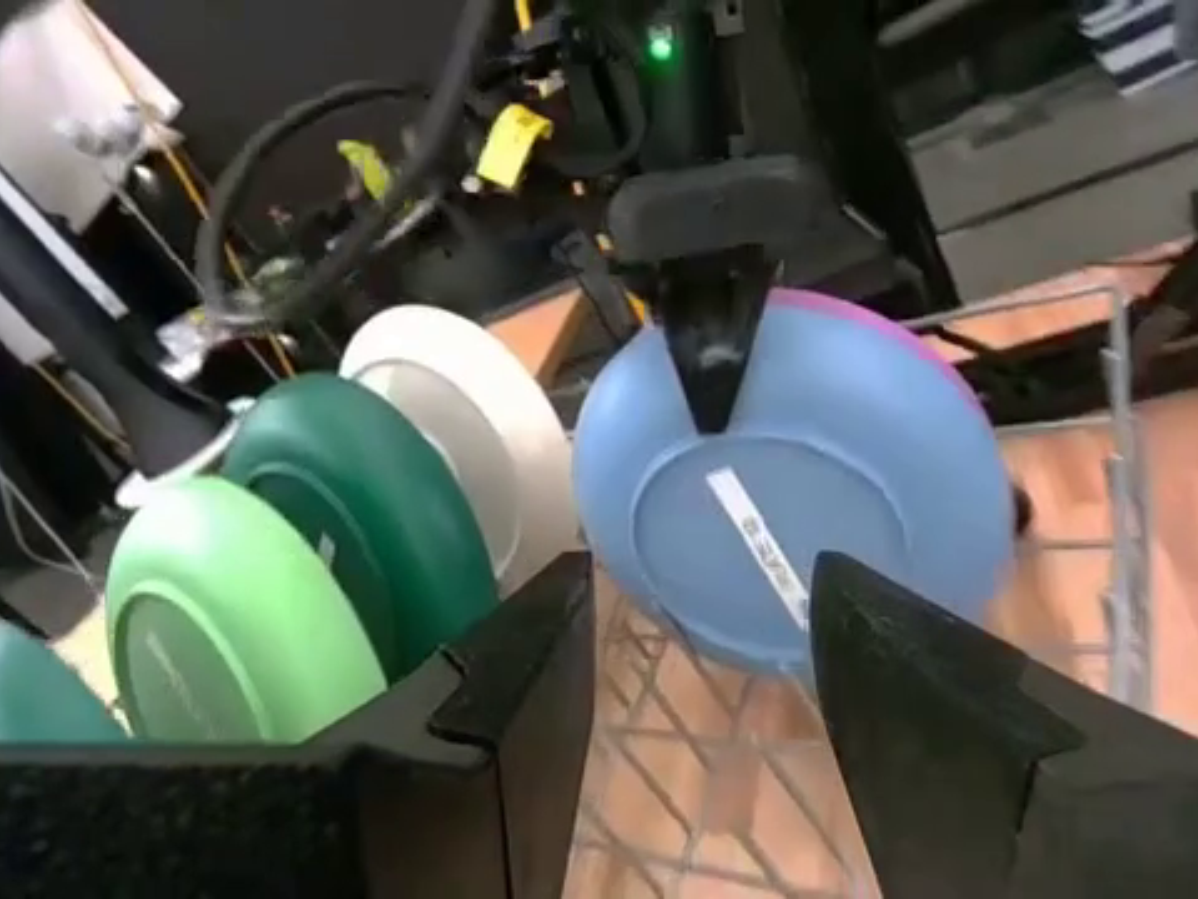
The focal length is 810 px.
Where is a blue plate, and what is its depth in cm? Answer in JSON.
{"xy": [849, 465], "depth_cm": 30.5}
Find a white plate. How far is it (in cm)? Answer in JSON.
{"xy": [423, 353], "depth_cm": 50.4}
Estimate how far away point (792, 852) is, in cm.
39.1
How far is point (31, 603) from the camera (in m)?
3.119
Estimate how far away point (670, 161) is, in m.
0.262
